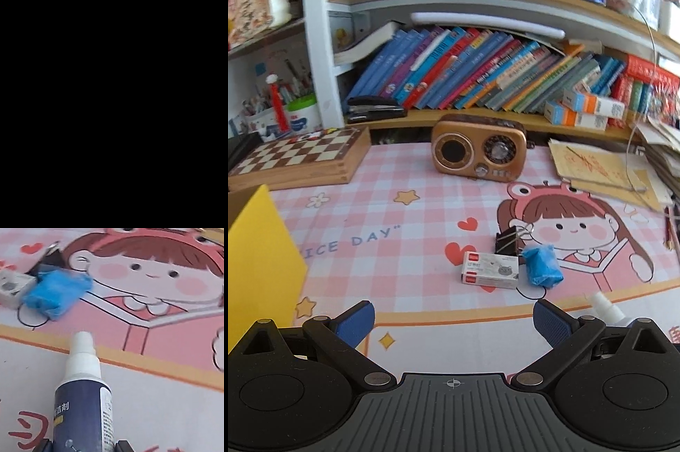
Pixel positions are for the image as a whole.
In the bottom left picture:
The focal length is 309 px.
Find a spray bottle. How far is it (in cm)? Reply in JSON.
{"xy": [83, 430], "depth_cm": 13.0}
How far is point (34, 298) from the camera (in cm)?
22.9
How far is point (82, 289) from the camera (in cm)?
24.5
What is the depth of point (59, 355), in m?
0.222
